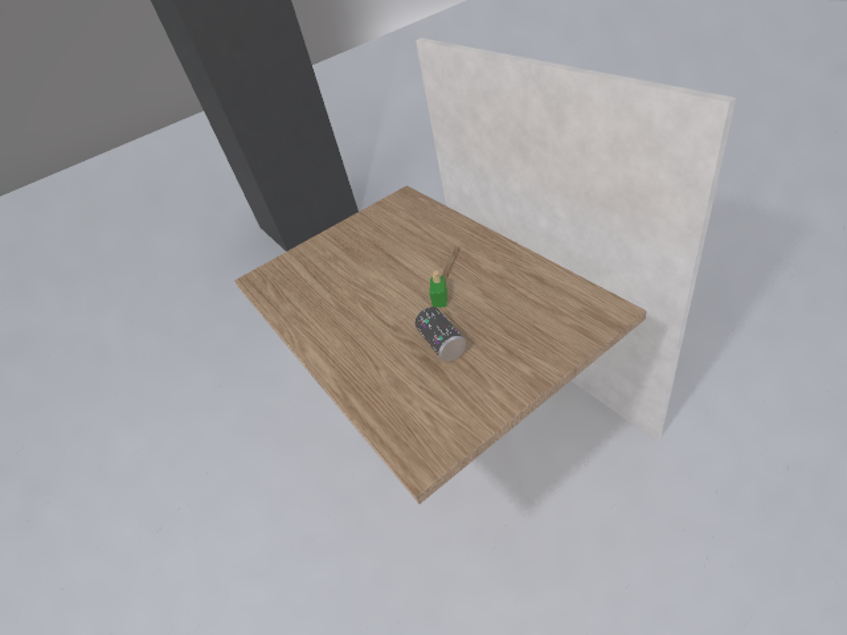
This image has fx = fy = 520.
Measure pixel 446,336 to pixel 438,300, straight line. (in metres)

approx. 0.172 meters

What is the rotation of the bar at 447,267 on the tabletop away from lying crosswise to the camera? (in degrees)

approx. 72 deg

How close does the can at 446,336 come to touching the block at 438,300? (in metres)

approx. 0.053 meters

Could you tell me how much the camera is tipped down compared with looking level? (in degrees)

approx. 43 deg

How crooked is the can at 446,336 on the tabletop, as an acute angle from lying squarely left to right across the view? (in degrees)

approx. 63 deg

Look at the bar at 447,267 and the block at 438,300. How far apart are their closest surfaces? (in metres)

approx. 0.022 meters

